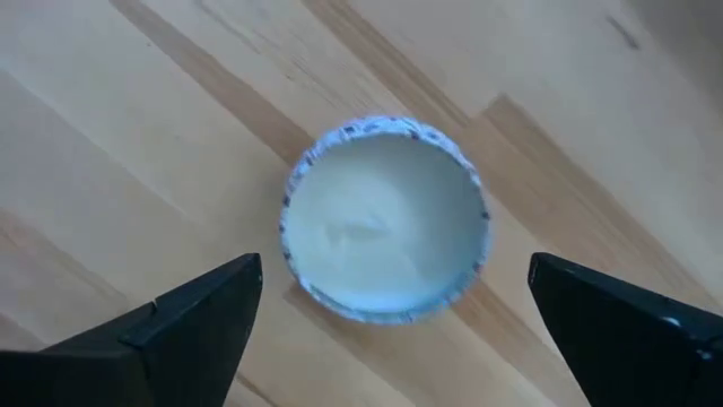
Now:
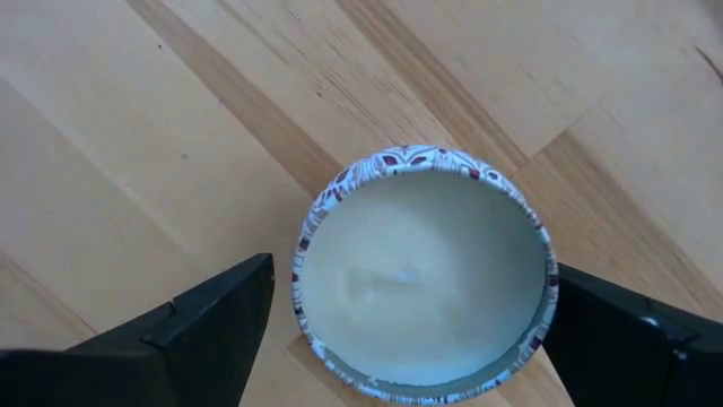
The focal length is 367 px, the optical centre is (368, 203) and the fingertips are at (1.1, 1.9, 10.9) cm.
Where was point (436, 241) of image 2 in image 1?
[391, 192]
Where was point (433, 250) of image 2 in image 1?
[389, 200]
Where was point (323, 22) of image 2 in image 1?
[289, 16]
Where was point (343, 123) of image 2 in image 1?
[312, 101]
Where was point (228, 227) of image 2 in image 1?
[222, 196]
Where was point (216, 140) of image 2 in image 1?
[204, 123]
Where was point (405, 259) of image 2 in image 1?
[371, 210]
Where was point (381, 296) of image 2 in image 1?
[356, 243]
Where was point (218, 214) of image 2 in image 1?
[212, 185]
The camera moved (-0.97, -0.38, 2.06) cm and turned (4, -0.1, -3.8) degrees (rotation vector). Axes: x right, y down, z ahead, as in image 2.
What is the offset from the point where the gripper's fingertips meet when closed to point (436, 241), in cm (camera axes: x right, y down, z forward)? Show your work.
In image 1: (391, 192)
Lens distortion: small
With the camera's turn undone = (391, 192) rotated by (-4, 0.1, 3.8) degrees = (391, 219)
Shift in x = 391 - 436 = -45 px
Pixels from centre = 391 - 368 = 23 px
Depth = (focal length × move right - pixels from centre × move ahead) / shift = (367 × (-0.97) - 23 × 2.06) / (-45) = (-355.99 - 47.38) / (-45) = -403.37 / (-45) = 9.0 cm
Right of the camera = (x - centre x) × depth / focal length = (436 - 368) × 9.0 / 367 = 1.7 cm
Down from the camera = (y - centre y) × depth / focal length = (241 - 203) × 9.0 / 367 = 0.9 cm
From the fingertips = (right, down, depth) - fingertips = (1.7, 0.9, 9.0) - (1.1, 1.9, 10.9) = (0.6, -1.0, -1.9) cm
Between the fingers? maybe
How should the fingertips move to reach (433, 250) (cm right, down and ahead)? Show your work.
In image 1: (389, 200)
Lens distortion: small
With the camera's turn undone = (389, 200) rotated by (-4, 0.1, 3.8) degrees = (389, 227)
Shift in x = 389 - 433 = -44 px
Pixels from centre = 389 - 368 = 21 px
Depth = (focal length × move right - pixels from centre × move ahead) / shift = (367 × (-0.97) - 21 × 2.06) / (-44) = (-355.99 - 43.26) / (-44) = -399.25 / (-44) = 9.1 cm
Right of the camera = (x - centre x) × depth / focal length = (433 - 368) × 9.1 / 367 = 1.6 cm
Down from the camera = (y - centre y) × depth / focal length = (250 - 203) × 9.1 / 367 = 1.2 cm
From the fingertips = (right, down, depth) - fingertips = (1.6, 1.2, 9.1) - (1.1, 1.9, 10.9) = (0.5, -0.7, -1.8) cm
Between the fingers? maybe
